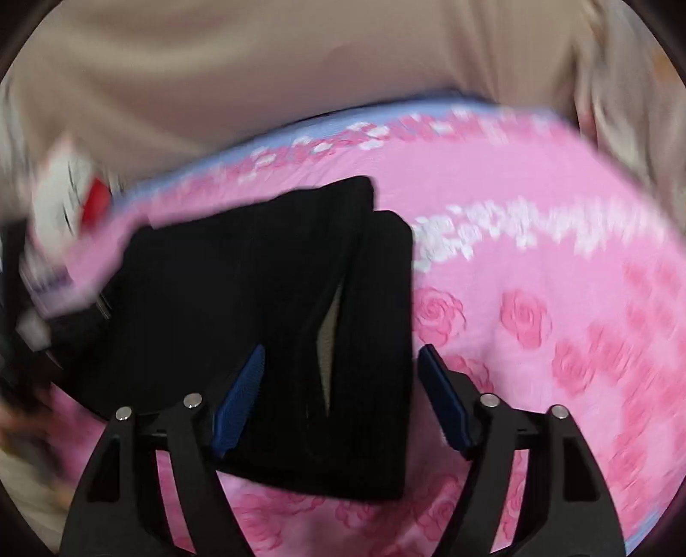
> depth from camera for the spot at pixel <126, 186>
The camera sees the spot at pixel <126, 186> at a depth of 0.49 m.
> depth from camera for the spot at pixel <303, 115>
The camera sees the spot at pixel <303, 115> at a depth of 0.37 m.
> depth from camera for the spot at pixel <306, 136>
The camera sees the spot at pixel <306, 136> at a depth of 0.38 m.
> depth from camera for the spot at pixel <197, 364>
The camera sees the spot at pixel <197, 364> at a depth of 0.14 m.
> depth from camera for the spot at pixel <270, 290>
The camera sees the spot at pixel <270, 290> at a depth of 0.16 m.
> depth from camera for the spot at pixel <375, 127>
The camera sees the spot at pixel <375, 127> at a depth of 0.35 m.
